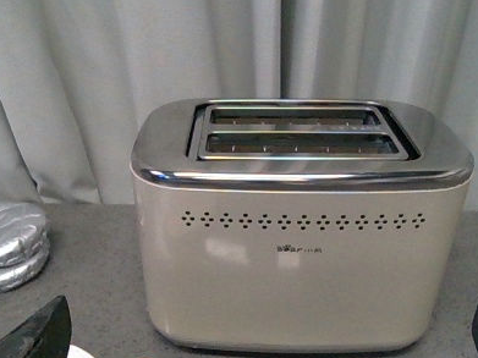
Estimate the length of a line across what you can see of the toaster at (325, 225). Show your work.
True span: about 22.5 cm
Endpoints: (138, 225), (455, 225)
Apparent span = 455 - 138 = 317 px
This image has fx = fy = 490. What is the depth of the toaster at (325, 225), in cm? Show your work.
Depth = focal length * true span / apparent span = 490 * 22.5 / 317 = 34.8 cm
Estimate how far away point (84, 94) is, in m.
0.58
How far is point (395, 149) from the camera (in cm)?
35.4
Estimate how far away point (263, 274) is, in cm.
35.7
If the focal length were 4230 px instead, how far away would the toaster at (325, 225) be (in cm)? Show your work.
Depth = focal length * true span / apparent span = 4230 * 22.5 / 317 = 300.2 cm
